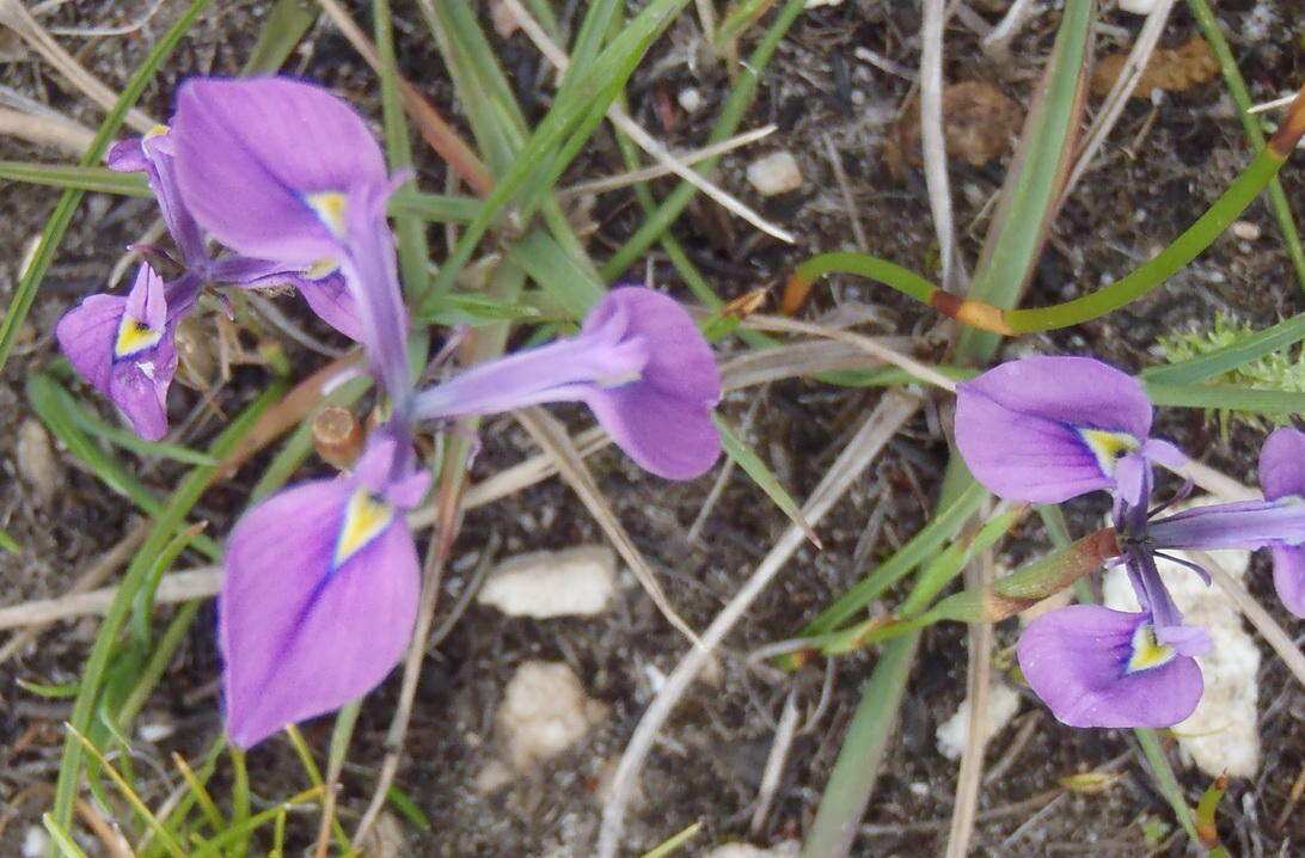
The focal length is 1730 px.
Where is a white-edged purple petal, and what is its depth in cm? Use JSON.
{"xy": [612, 380], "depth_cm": 14.6}
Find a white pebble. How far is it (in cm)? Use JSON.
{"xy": [1219, 668], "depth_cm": 21.1}
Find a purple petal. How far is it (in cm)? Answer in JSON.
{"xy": [310, 611], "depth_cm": 14.2}
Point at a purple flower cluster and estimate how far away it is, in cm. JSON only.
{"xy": [351, 522], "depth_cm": 14.8}
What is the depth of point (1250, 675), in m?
0.211
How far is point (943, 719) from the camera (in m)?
0.212
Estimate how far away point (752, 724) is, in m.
0.213
